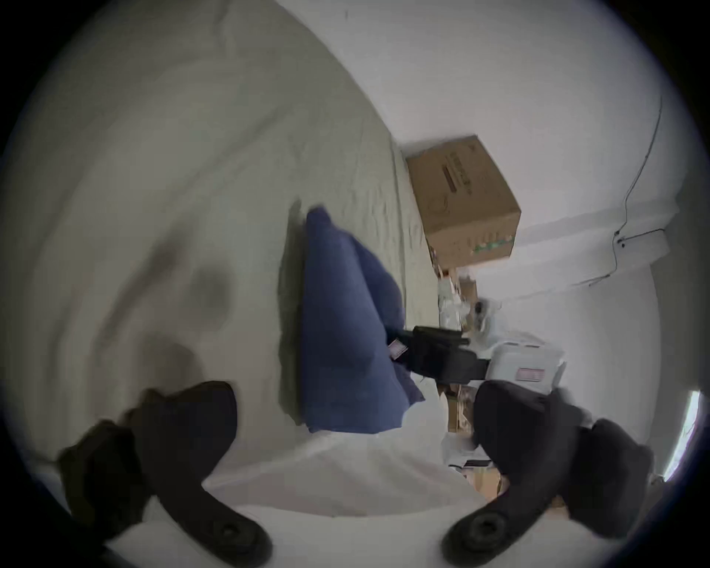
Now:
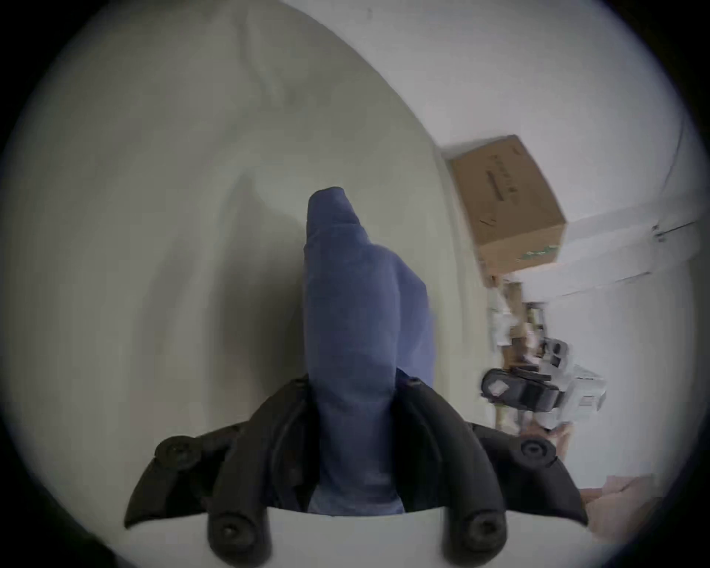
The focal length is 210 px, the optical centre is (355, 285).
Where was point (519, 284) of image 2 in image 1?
[475, 282]
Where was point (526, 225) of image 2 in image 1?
[479, 215]
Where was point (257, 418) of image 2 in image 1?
on the gripper
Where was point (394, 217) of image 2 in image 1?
[316, 143]
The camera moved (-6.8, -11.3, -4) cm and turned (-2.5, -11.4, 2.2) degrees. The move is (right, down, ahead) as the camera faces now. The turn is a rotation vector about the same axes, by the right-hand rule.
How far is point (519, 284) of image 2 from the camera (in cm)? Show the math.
In image 1: (475, 282)
Lens distortion: too large to triangulate
Depth: about 158.8 cm
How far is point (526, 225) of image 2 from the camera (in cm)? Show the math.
In image 1: (479, 215)
Lens distortion: too large to triangulate
Depth: about 73.2 cm
